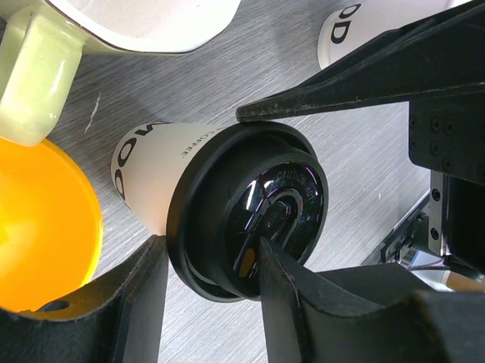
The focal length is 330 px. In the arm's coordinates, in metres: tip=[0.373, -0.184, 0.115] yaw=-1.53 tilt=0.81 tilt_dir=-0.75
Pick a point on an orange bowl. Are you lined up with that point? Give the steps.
Orange bowl: pixel (27, 214)
Going straight down, the gripper lands at: (211, 241)
Offset right in the image ~ -0.064 m
Offset up in the image ~ 0.006 m
Image right, in the arm's axes = (cos(yaw), sin(yaw)) = (cos(-1.53), sin(-1.53)) = (0.041, -0.999)
Image up, in the arm's axes = (-sin(yaw), cos(yaw)) = (0.999, 0.041)
Move = offset right * image right + offset up * image up = -0.064 * (0.041, -0.999) + 0.006 * (0.999, 0.041) = (0.003, 0.064) m
Target = tip + move = (0.373, -0.184) + (0.003, 0.064) = (0.376, -0.120) m
Length of the move = sqrt(0.003**2 + 0.064**2) = 0.064 m
Lined up (within 0.02 m)? 0.064 >= 0.02, so no
